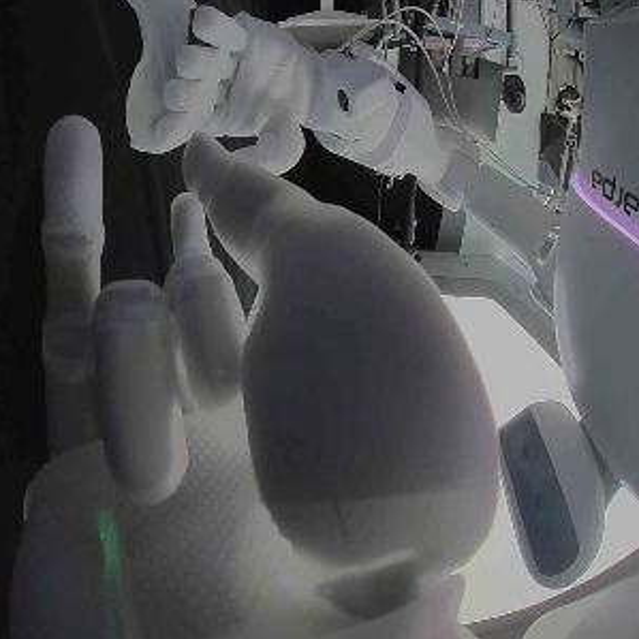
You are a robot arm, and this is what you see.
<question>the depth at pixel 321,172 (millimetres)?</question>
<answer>2724 mm</answer>
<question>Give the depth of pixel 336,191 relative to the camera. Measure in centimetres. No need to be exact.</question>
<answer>285 cm</answer>
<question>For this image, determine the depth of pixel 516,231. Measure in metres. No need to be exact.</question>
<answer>0.44 m</answer>
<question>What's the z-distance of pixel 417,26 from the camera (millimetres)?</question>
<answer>624 mm</answer>
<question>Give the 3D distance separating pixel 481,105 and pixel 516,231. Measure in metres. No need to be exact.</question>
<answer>1.34 m</answer>
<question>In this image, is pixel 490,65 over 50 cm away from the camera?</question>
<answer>yes</answer>
